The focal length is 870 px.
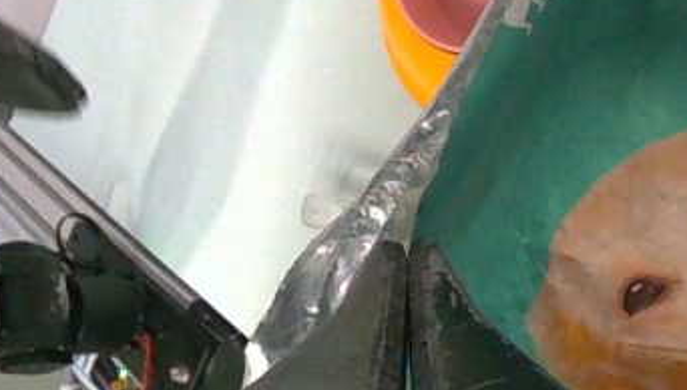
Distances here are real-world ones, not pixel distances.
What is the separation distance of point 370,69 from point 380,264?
0.49m

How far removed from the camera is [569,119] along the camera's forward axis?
16.7cm

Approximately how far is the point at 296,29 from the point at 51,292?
0.850ft

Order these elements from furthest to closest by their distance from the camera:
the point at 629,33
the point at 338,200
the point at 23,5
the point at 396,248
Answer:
the point at 23,5
the point at 338,200
the point at 629,33
the point at 396,248

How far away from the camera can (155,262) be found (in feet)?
2.38

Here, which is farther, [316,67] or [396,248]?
[316,67]

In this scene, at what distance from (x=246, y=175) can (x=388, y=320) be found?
1.879ft

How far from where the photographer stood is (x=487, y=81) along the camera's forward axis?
0.473ft

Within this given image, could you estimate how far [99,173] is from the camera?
2.569ft

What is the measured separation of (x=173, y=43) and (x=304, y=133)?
0.17 m

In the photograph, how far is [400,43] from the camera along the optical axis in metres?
0.55

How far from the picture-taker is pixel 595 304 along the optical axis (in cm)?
19.7

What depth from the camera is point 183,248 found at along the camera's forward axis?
2.322 ft

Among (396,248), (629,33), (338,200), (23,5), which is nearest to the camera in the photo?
(396,248)

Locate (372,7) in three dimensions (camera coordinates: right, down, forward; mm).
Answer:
(22, -133, 607)

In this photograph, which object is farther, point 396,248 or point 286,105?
point 286,105

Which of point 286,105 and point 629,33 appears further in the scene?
point 286,105

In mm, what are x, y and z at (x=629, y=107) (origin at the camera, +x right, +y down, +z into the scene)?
(58, -18, 171)

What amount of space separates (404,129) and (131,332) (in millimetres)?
283

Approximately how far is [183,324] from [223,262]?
0.06m

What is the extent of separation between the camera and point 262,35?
67.4 centimetres

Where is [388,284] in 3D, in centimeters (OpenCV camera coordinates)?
(0.6, 1.2, 11.8)

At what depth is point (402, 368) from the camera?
0.09 m
